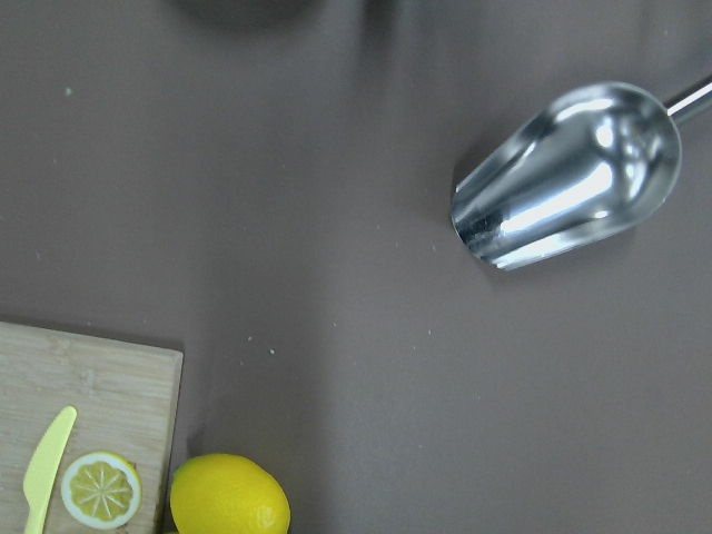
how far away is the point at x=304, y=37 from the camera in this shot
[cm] 36.0
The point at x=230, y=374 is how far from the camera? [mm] 381
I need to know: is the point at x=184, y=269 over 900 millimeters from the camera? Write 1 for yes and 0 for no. 0
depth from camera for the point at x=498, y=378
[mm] 370
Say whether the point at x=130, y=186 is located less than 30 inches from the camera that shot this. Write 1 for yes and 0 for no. 1
